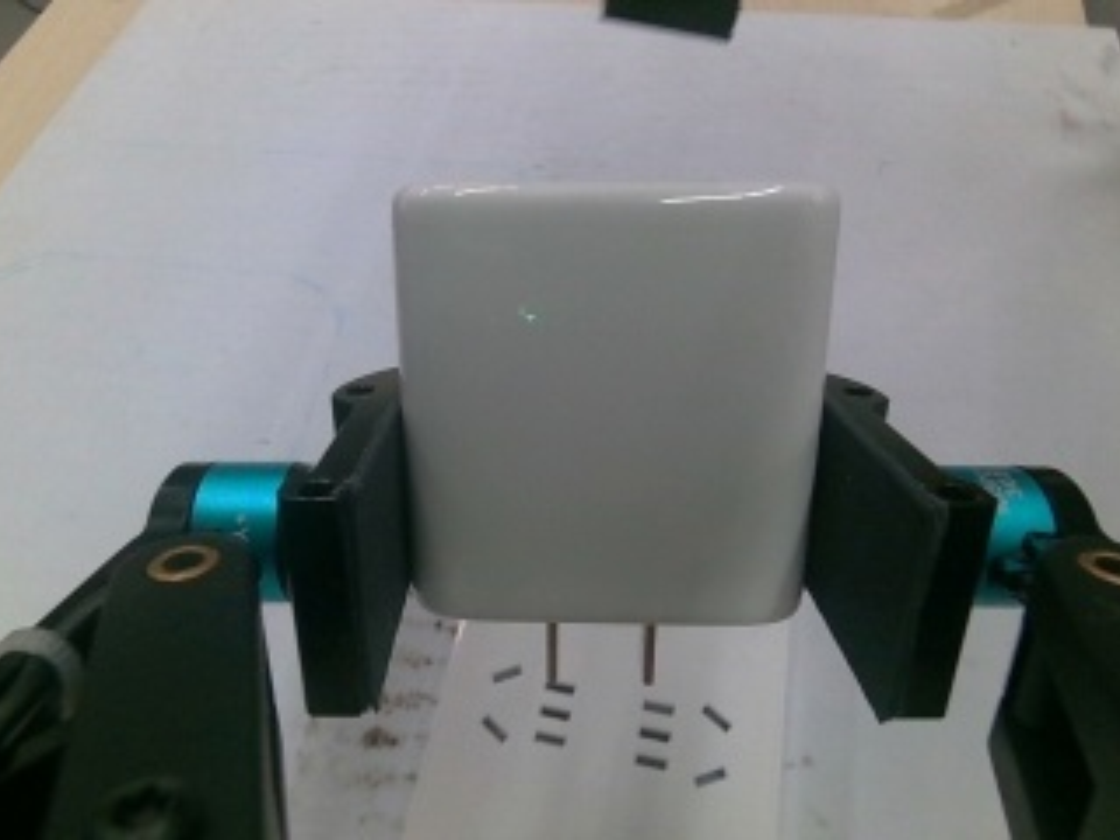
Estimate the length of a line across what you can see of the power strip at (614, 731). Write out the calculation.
True size ~ 8.8 cm
Edges: (435, 731), (785, 731)
Apparent size = 785 - 435 = 350 px
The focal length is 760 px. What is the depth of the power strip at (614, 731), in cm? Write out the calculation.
Distance = focal length * true size / apparent size = 760 * 8.8 / 350 = 19.1 cm
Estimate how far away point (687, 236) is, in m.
0.077
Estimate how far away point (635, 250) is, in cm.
7.7
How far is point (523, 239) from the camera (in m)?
0.076
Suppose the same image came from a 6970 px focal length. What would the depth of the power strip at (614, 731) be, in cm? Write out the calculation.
Distance = focal length * true size / apparent size = 6970 * 8.8 / 350 = 175.2 cm
